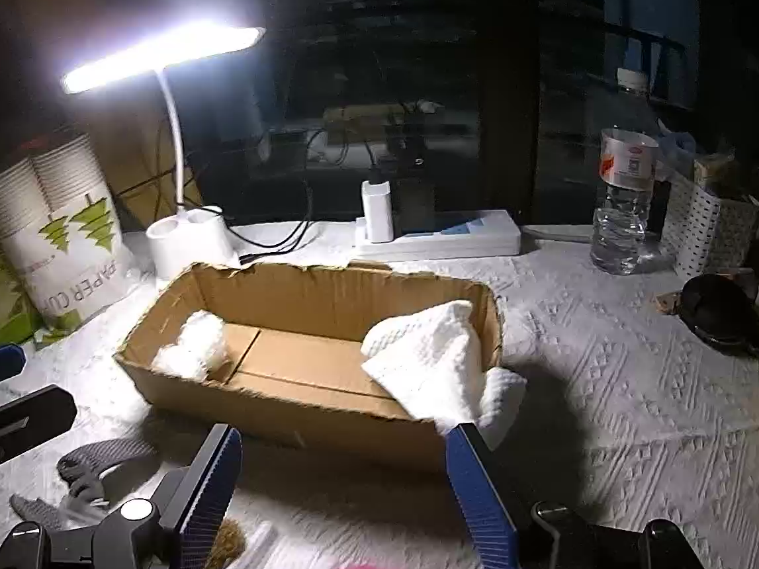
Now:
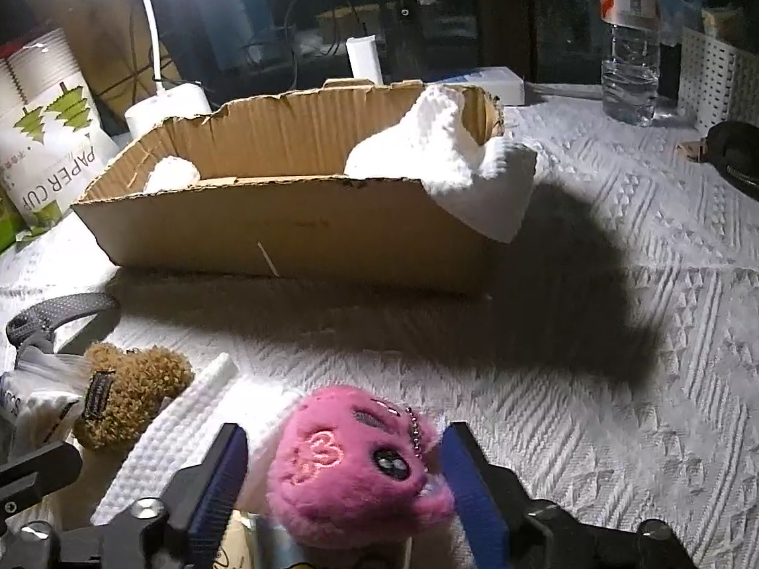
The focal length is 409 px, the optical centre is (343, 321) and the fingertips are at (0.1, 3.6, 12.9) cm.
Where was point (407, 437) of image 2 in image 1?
out of view
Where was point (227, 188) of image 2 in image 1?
[274, 401]
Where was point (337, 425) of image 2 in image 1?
out of view
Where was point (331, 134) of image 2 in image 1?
[350, 307]
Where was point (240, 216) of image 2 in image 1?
[280, 414]
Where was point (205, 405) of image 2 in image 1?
[258, 563]
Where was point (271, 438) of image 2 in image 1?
out of view
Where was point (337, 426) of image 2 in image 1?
out of view
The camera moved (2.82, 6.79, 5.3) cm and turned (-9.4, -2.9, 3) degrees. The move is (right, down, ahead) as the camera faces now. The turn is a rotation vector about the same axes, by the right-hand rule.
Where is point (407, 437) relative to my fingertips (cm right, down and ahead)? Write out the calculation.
Match in image 1: out of view, so can't triangulate
Estimated depth ≈ 12.1 cm
Right of the camera ≈ 2.0 cm
Down from the camera ≈ 3.6 cm
Offset = (right, down, depth) − fingertips = (2.0, 3.6, 12.1) − (0.1, 3.6, 12.9) = (1.9, 0.0, -0.8) cm
Would closing now pinch that exact spot? yes
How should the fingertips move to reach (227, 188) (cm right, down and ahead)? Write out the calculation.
Match in image 1: (274, 401)
Lens distortion: too large to triangulate
Estimated depth ≈ 17.2 cm
Right of the camera ≈ -5.2 cm
Down from the camera ≈ -6.0 cm
Offset = (right, down, depth) − fingertips = (-5.2, -6.0, 17.2) − (0.1, 3.6, 12.9) = (-5.3, -9.6, 4.3) cm
Would closing now pinch that exact spot? no
